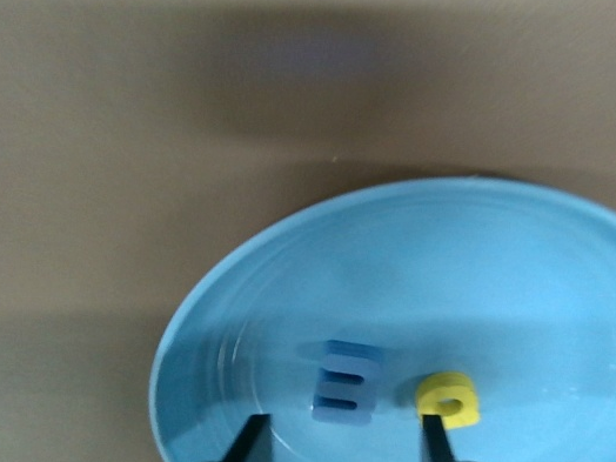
To line the hand up with the blue plate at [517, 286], how far left or right, and how far up or down?

It needs 60 mm right and 55 mm up.

How far does the camera sit from the blue plate?

I'd estimate 159 mm.

